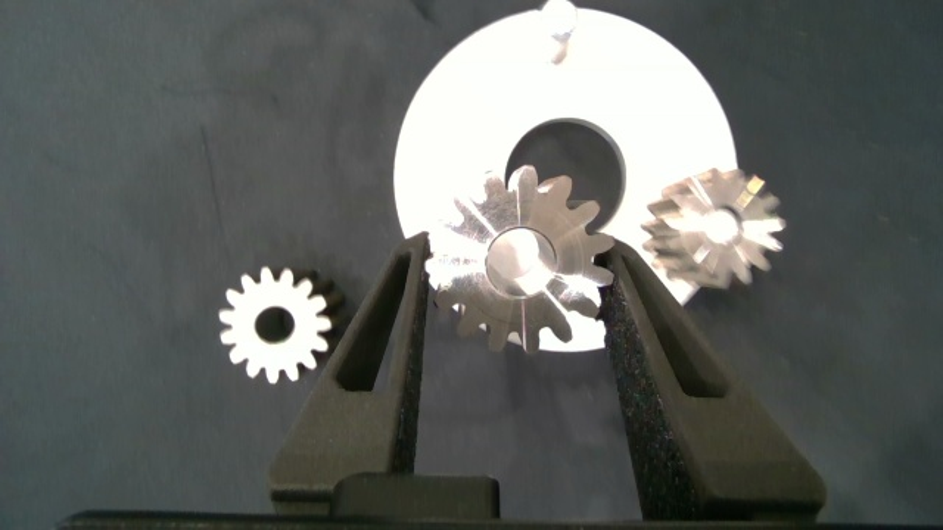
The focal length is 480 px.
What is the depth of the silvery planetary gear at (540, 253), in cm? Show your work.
Real size: about 3.9 cm
Edges: (435, 286), (602, 235)
Size in pixels = sqrt((602 - 435)^2 + (286 - 235)^2) = 175 px
Depth = focal length * real size / size in pixels = 480 * 3.9 / 175 = 10.7 cm
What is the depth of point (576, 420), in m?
0.205
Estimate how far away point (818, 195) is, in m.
0.202
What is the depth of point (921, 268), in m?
0.204
